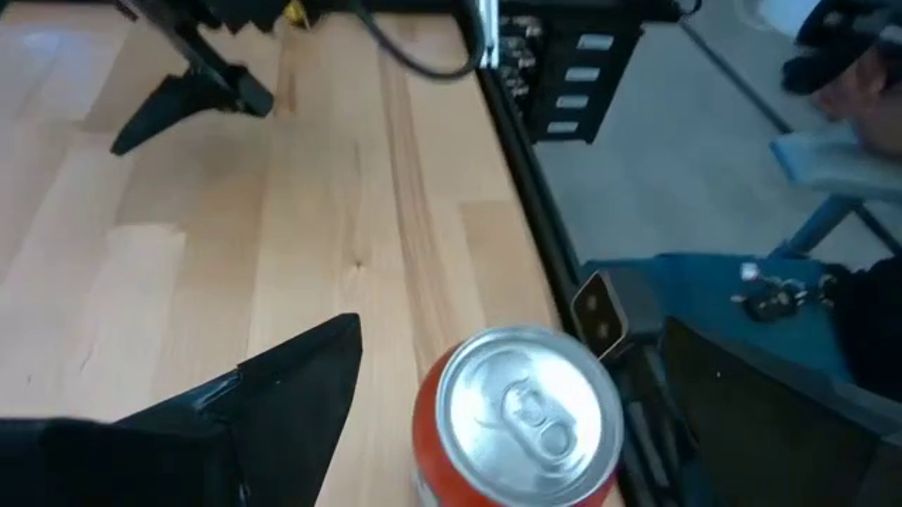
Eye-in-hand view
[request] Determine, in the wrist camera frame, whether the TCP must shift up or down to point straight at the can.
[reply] down
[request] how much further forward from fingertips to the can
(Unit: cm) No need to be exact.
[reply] 1
